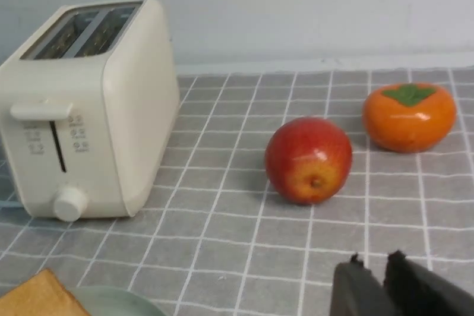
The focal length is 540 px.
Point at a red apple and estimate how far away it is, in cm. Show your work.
Pixel: (308, 151)
Opposite edges: (264, 160), (351, 160)
Apparent size = 351 - 264 = 87 px
Real size ≈ 7.9 cm
Distance from the camera = focal length * real size / apparent size = 540 * 7.9 / 87 = 49.0 cm
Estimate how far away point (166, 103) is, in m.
0.617
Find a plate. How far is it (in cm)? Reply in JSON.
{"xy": [123, 312], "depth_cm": 44.2}
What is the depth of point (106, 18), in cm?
58.9
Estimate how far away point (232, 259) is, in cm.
48.6
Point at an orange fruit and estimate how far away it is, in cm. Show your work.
Pixel: (408, 108)
Opposite edges: (409, 83), (409, 152)
Apparent size = 152 - 83 = 69 px
Real size ≈ 7.4 cm
Distance from the camera = focal length * real size / apparent size = 540 * 7.4 / 69 = 57.9 cm
